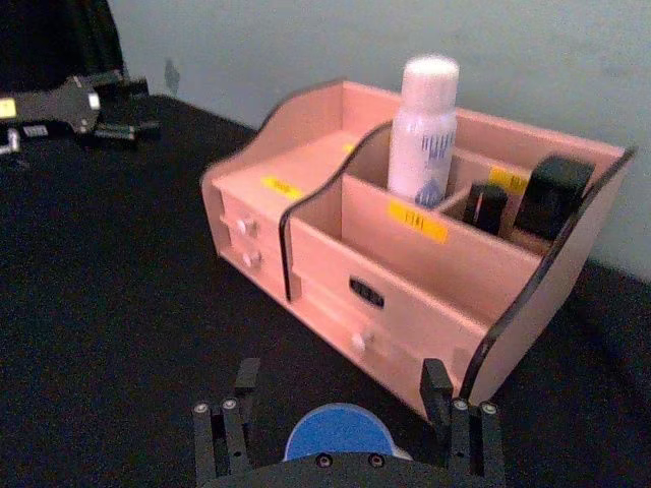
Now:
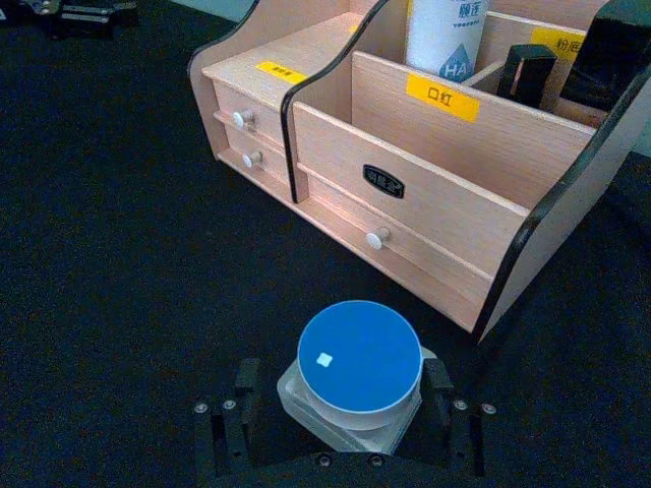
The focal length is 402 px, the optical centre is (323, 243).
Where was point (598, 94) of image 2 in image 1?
[543, 227]
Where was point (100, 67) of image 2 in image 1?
[118, 162]
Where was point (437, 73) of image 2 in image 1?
[413, 200]
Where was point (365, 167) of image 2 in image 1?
[351, 278]
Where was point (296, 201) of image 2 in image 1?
[290, 300]
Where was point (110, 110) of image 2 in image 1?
[124, 203]
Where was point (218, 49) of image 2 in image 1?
[227, 164]
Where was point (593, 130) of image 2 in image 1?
[539, 260]
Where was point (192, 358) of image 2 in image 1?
[185, 452]
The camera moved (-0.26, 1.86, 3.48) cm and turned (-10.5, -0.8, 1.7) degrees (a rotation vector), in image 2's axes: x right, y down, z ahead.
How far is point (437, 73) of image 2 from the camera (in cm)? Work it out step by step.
Match in image 1: (413, 200)
Lens distortion: small
Without the rotation = (413, 200) rotated by (10.5, 0.8, -1.7) degrees = (420, 120)
Parallax in y = 120 - 73 = 47 px
Pixels from centre = 120 - 243 = -123 px
Depth = (focal length × move down - pixels from centre × move ahead) / parallax = (402 × 1.86 - (-123) × 3.48) / 47 = (747.72 - (-428.04)) / 47 = 1175.76 / 47 = 25.0 cm
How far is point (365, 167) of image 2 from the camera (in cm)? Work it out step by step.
Match in image 1: (351, 278)
Lens distortion: small
Without the rotation = (351, 278) rotated by (10.5, 0.8, -1.7) degrees = (357, 203)
Parallax in y = 203 - 167 = 36 px
Pixels from centre = 203 - 243 = -40 px
Depth = (focal length × move down - pixels from centre × move ahead) / parallax = (402 × 1.86 - (-40) × 3.48) / 36 = (747.72 - (-139.2)) / 36 = 886.92 / 36 = 24.6 cm
